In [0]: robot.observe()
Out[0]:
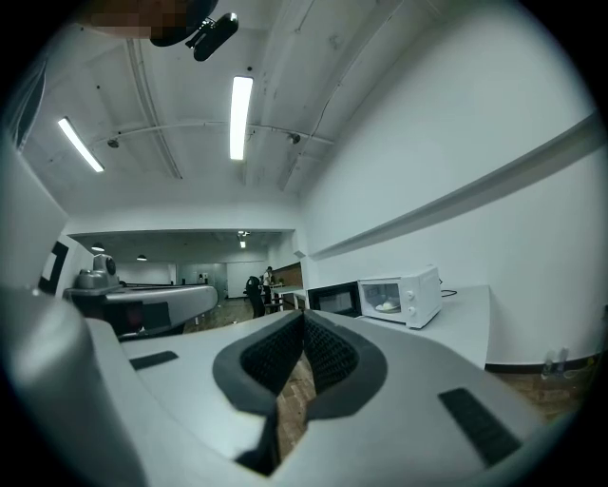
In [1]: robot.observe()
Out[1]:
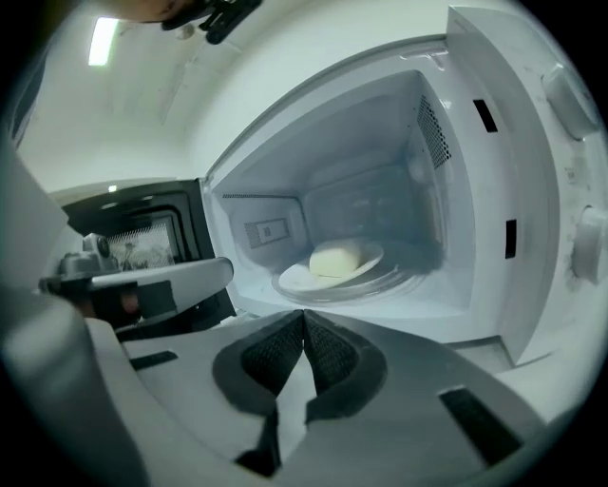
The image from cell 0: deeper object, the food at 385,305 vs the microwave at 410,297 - the food
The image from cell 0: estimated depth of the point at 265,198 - 3.08 metres
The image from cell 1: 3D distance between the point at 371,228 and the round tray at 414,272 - 0.20 metres
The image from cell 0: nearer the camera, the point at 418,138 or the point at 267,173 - the point at 418,138
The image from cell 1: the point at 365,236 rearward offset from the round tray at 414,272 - 0.20 metres
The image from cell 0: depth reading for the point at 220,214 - 2.61 metres
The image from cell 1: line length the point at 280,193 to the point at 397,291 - 0.30 metres
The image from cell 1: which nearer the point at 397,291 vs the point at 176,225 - the point at 397,291
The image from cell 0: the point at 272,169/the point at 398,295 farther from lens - the point at 272,169
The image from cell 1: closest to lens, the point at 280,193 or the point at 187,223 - the point at 187,223
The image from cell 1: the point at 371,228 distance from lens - 0.33 metres
